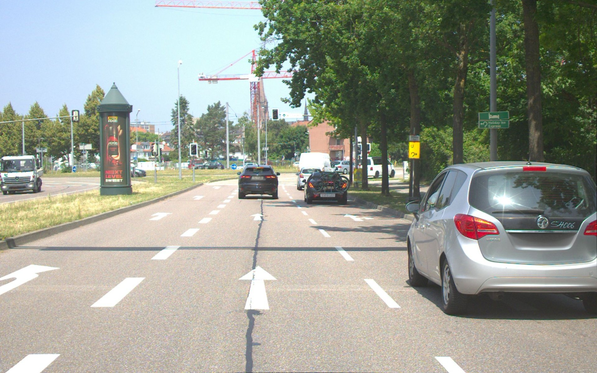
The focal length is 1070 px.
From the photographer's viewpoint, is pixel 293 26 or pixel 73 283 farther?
pixel 293 26

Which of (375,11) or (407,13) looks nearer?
(407,13)

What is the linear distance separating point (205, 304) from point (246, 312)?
749 millimetres

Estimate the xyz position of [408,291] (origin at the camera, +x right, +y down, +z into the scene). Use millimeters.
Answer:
(1368, 1325, 13017)

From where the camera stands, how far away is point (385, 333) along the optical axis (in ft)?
31.9

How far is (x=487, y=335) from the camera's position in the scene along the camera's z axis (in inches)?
383

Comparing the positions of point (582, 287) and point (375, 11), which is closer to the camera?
point (582, 287)

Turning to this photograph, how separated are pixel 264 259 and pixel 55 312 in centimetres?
681

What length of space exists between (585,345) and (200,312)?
12.9ft

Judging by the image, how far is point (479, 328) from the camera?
1016cm

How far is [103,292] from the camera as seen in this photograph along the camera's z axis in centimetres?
1277

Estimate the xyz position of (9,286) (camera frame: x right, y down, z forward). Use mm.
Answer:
(-3621, 1302, 13427)

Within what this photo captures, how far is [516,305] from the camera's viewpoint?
1008cm

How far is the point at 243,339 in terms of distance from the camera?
9340mm

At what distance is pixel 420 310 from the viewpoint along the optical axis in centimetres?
1143

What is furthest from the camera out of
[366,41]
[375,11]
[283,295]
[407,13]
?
[366,41]

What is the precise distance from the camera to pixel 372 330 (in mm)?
9915

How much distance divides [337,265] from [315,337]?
266 inches

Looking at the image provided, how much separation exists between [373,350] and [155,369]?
1.87 meters

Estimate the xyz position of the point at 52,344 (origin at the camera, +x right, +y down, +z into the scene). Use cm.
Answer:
(-208, 137, 907)

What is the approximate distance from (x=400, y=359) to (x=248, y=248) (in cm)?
1123

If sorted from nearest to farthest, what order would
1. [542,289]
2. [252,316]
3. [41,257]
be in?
[542,289] → [252,316] → [41,257]

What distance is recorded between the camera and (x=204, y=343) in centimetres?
903
